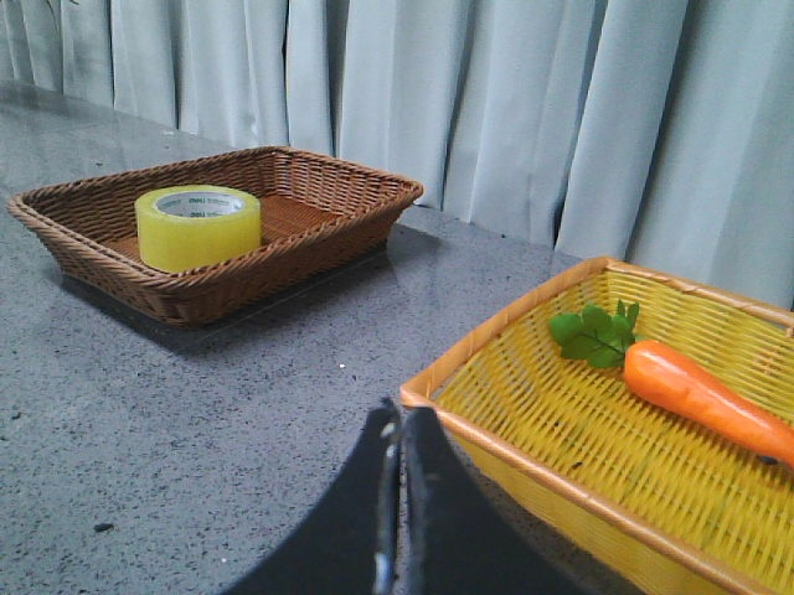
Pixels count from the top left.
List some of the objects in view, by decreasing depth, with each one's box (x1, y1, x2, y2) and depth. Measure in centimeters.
1. brown wicker basket: [9, 148, 423, 327], 71.9 cm
2. gray curtain: [0, 0, 794, 309], 61.6 cm
3. yellow tape roll: [135, 185, 261, 273], 52.4 cm
4. orange toy carrot: [550, 302, 794, 467], 41.3 cm
5. yellow basket: [401, 258, 794, 595], 35.3 cm

